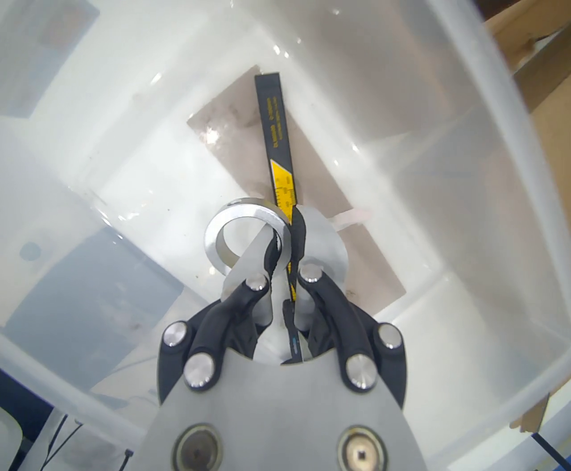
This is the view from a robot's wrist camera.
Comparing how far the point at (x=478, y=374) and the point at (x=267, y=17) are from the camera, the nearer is the point at (x=267, y=17).
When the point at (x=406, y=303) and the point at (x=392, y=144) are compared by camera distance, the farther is the point at (x=406, y=303).
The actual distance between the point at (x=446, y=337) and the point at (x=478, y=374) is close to 9.2cm.
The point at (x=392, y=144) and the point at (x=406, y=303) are 14.4cm apart.
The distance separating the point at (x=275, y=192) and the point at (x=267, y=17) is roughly 10.5cm.
